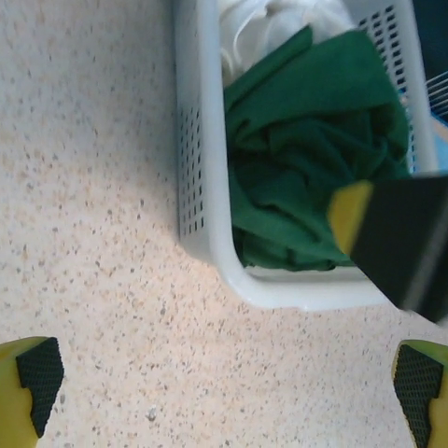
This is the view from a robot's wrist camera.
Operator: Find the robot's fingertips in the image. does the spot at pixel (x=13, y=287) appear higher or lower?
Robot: Higher.
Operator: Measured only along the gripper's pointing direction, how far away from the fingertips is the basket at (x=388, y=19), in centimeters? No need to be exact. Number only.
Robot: 38
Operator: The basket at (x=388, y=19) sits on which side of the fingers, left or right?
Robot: right
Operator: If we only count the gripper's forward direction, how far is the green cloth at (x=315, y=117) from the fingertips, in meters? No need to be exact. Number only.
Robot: 0.18
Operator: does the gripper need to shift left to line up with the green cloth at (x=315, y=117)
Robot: Nope.
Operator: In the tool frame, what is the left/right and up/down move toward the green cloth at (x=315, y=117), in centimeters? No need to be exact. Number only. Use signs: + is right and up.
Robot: (6, 3)
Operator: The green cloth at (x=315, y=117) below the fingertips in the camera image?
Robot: Nope.
